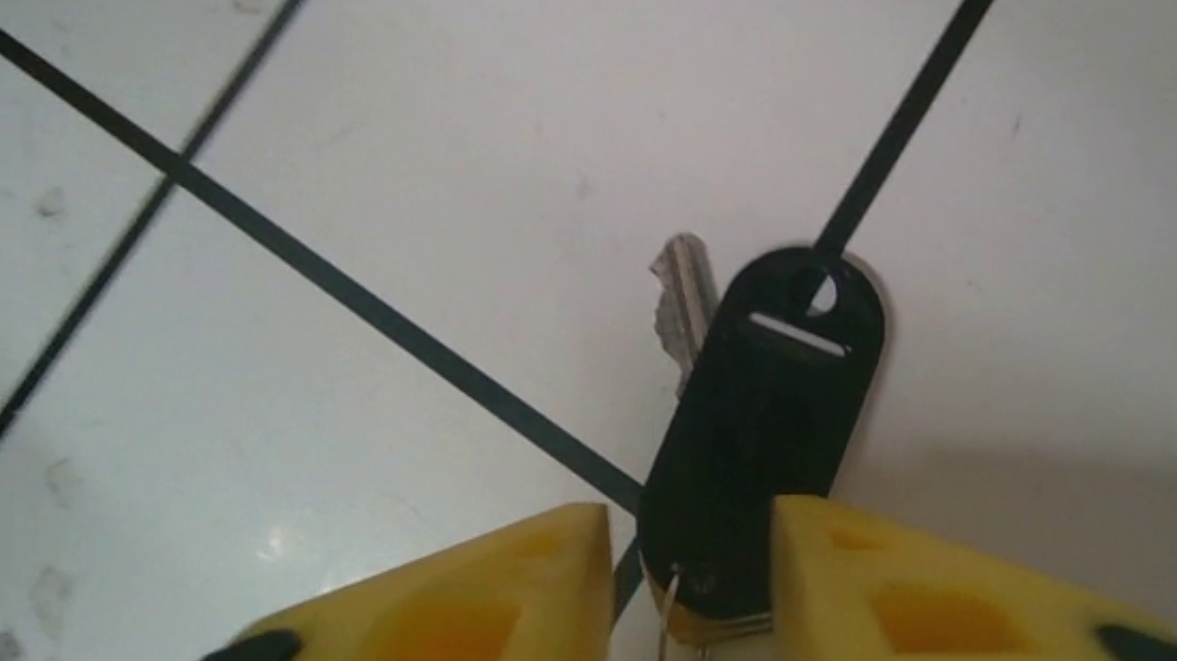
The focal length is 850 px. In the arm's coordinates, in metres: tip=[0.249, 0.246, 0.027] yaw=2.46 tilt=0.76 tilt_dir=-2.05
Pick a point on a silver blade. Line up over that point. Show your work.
Silver blade: at (681, 299)
Spot straight below the gripper: (714, 536)
Error right in the picture ≈ -0.004 m
Error up in the picture ≈ 0.032 m
Picture right, in the arm's axes = (cos(yaw), sin(yaw)) = (cos(2.46), sin(2.46)) = (-0.777, 0.630)
Picture up, in the arm's axes = (-sin(yaw), cos(yaw)) = (-0.630, -0.777)
Move = error right × picture right + error up × picture up = -0.004 × (-0.777, 0.630) + 0.032 × (-0.630, -0.777) = (-0.017, -0.027) m
New position = tip + move = (0.249, 0.246) + (-0.017, -0.027) = (0.232, 0.219) m
Distance to move = √((-0.017)² + (-0.027)²) = 0.032 m
Lined up already (within 0.02 m)? 0.032 ≥ 0.02, so no
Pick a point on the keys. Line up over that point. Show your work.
Keys: at (770, 408)
Spot straight below the gripper: (714, 536)
Error right in the picture ≈ 0.007 m
Error up in the picture ≈ 0.016 m
Picture right, in the arm's axes = (cos(yaw), sin(yaw)) = (cos(2.46), sin(2.46)) = (-0.777, 0.630)
Picture up, in the arm's axes = (-sin(yaw), cos(yaw)) = (-0.630, -0.777)
Move = error right × picture right + error up × picture up = 0.007 × (-0.777, 0.630) + 0.016 × (-0.630, -0.777) = (-0.016, -0.008) m
New position = tip + move = (0.249, 0.246) + (-0.016, -0.008) = (0.233, 0.238) m
Distance to move = √((-0.016)² + (-0.008)²) = 0.018 m
Lined up already (within 0.02 m)? 0.018 < 0.02, so yes
